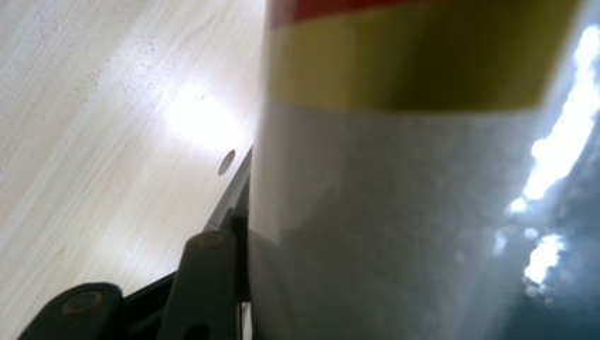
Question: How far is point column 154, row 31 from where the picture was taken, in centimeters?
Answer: 22.8cm

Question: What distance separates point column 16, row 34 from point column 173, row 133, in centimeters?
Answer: 17.3cm

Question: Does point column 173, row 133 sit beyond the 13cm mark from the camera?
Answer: Yes

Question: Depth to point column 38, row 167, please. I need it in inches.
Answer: 7.7in

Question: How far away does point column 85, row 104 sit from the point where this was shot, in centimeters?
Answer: 20.3cm

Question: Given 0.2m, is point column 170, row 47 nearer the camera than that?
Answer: No

